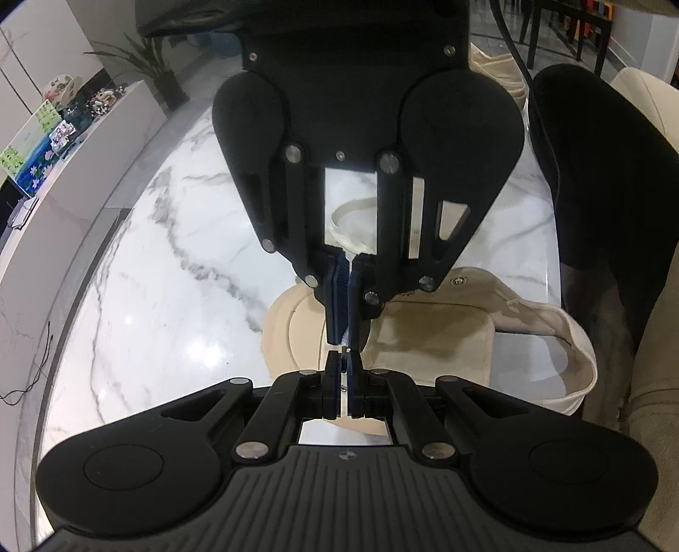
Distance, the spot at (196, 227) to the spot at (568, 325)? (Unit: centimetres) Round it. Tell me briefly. Somewhere around 39cm.
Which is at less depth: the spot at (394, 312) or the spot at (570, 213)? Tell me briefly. The spot at (394, 312) is nearer.
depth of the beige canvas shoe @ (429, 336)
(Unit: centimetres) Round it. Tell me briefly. 20cm, roughly.
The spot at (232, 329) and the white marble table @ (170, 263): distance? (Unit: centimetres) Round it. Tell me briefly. Somewhere around 13cm.
